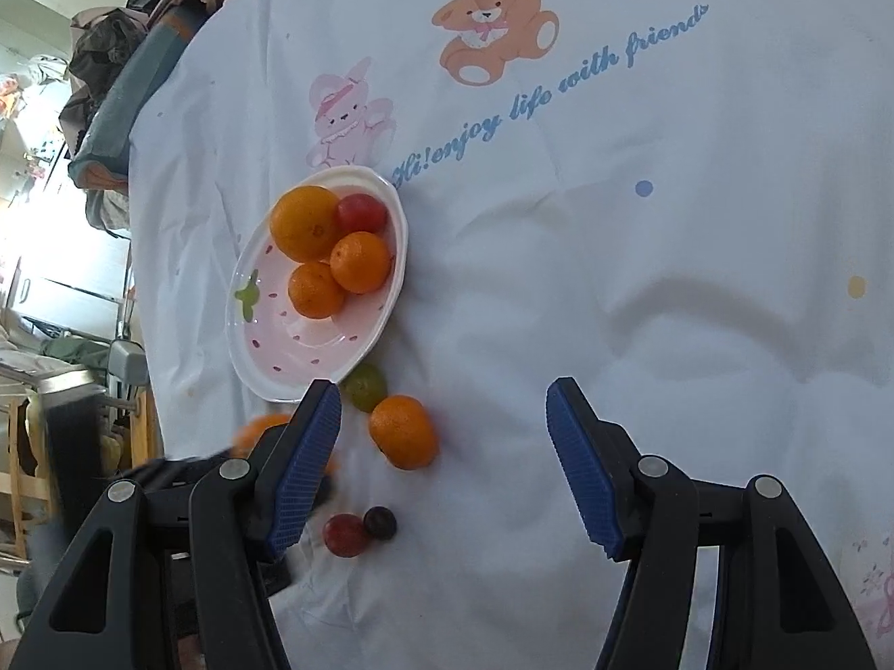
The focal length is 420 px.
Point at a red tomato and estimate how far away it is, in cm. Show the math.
Position in the image: (360, 210)
Endpoints: (336, 214), (387, 212)
Apparent span = √((387 − 336)² + (214 − 212)²) = 51 px
True span ≈ 3.9 cm
Distance from the camera = focal length × true span ÷ apparent span = 420 × 3.9 ÷ 51 = 32.1 cm
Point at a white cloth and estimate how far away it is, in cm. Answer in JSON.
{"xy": [630, 299], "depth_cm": 19.6}
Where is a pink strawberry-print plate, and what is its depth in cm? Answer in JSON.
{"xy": [281, 351], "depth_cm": 32.6}
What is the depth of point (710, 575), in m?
0.125
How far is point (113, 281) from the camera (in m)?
2.045
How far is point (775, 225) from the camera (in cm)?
15.6
